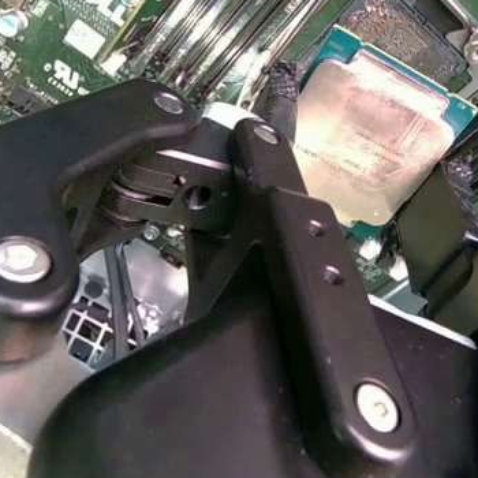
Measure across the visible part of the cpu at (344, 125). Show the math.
Actual size ≈ 4.2 cm
Edges: (298, 97), (428, 175)
Size in the image = √((428 - 298)² + (175 - 97)²) = 152 px
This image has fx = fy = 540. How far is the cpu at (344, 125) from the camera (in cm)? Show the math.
Depth = focal length · actual size / size in the image = 540 · 4.2 / 152 = 14.9 cm
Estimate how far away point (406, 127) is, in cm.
14.3
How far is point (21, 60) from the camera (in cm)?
22.2
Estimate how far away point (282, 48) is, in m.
0.215
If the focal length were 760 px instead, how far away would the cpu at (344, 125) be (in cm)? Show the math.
Depth = focal length · actual size / size in the image = 760 · 4.2 / 152 = 21.0 cm
